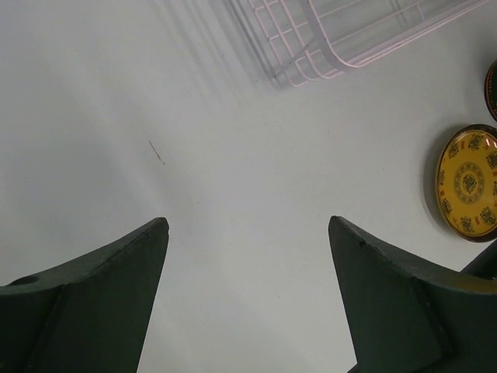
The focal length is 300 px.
To shove the round yellow dark-rimmed plate @ (467, 170) toward the middle of the image, which side of it do you press on, right or left?
=> right
If an object sitting exactly at the photo's centre swapped places with the round yellow dark-rimmed plate @ (467, 170), which way would that object move, right or left?
=> right
